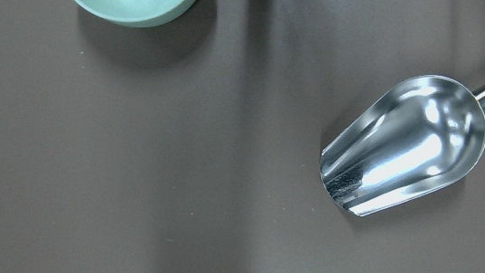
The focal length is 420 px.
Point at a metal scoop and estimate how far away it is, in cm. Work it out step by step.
Location: (419, 139)
Opposite edges: (435, 76), (472, 167)
Size in pixels = √((472 - 435)² + (167 - 76)²) = 98 px
Physical size ≈ 8.5 cm
Depth = focal length × physical size / size in pixels = 420 × 8.5 / 98 = 36.4 cm
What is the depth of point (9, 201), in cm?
40.2
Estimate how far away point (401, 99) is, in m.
0.37
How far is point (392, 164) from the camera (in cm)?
37.7
